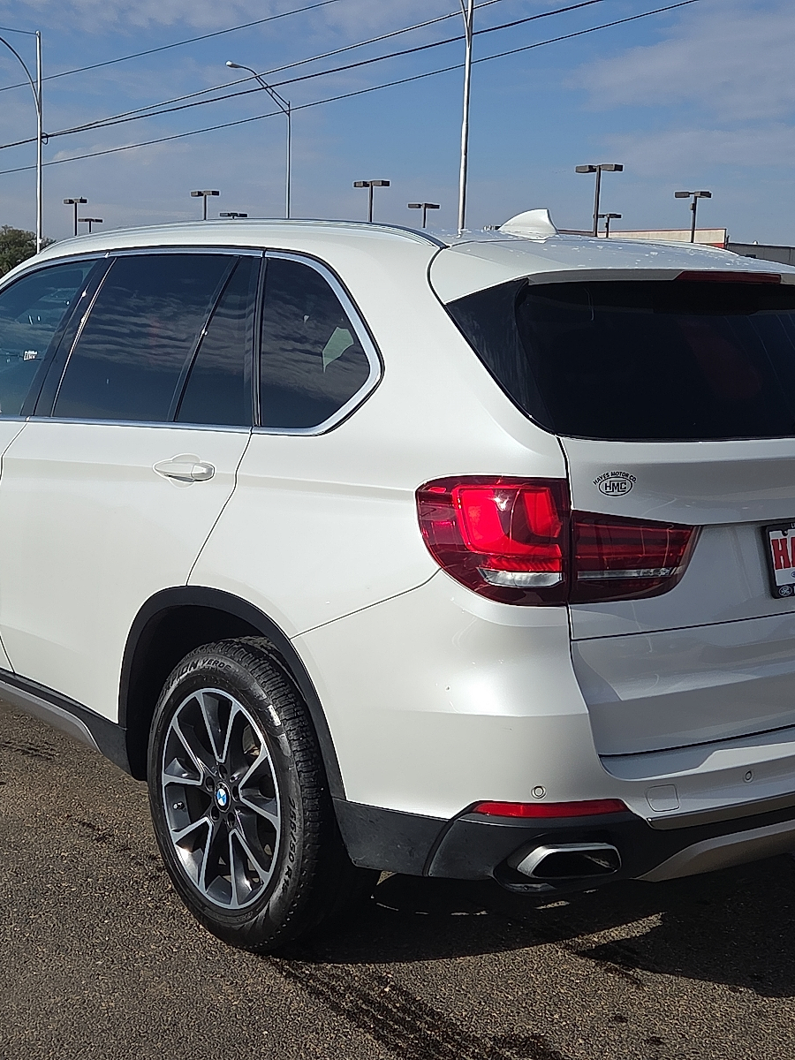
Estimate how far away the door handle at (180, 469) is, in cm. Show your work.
Edges: (153, 468), (214, 468)
True span ~ 14.4 cm
Span in the image = 214 - 153 = 61 px
Focal length ~ 1430 px
Distance from the camera = focal length * true span / span in the image = 1430 * 14.4 / 61 = 337.6 cm
